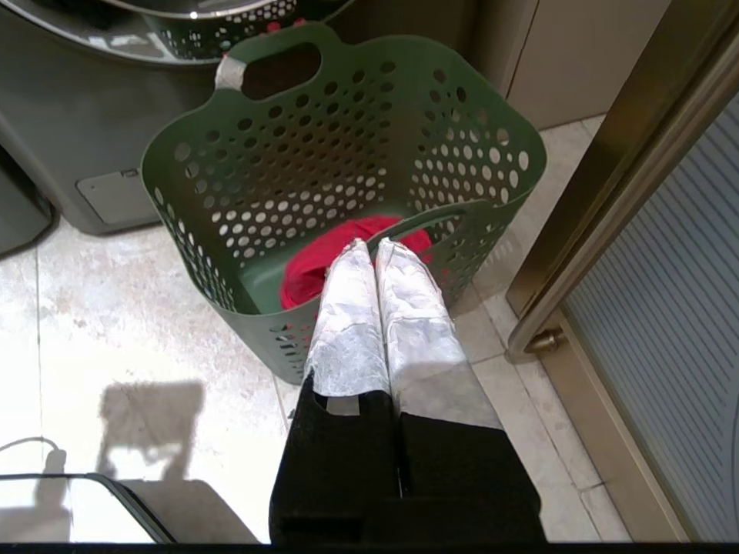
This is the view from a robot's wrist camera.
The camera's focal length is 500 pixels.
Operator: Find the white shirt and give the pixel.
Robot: not in this picture
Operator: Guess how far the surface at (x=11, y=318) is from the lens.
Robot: around 74.1 centimeters
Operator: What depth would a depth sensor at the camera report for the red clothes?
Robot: around 69.1 centimeters
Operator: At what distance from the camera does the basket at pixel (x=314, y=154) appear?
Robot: around 68.2 centimeters
